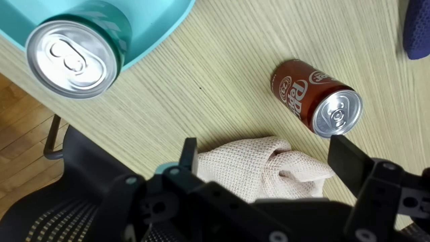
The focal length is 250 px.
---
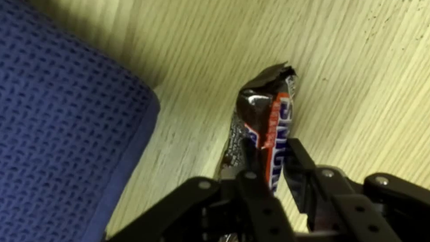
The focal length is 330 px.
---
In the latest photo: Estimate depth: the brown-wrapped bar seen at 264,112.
About 148 millimetres.
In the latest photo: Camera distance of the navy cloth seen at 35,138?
Roughly 133 millimetres.
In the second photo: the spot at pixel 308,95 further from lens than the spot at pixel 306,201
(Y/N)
Y
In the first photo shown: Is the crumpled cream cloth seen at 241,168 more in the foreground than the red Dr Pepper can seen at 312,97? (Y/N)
N
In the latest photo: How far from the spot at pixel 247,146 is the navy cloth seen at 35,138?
I'd say 92 millimetres.
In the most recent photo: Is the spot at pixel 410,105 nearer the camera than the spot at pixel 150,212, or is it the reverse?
The spot at pixel 150,212 is closer to the camera.
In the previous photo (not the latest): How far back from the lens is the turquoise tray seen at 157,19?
Estimated at 263 millimetres.
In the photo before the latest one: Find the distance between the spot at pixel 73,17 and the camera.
158 millimetres or so.
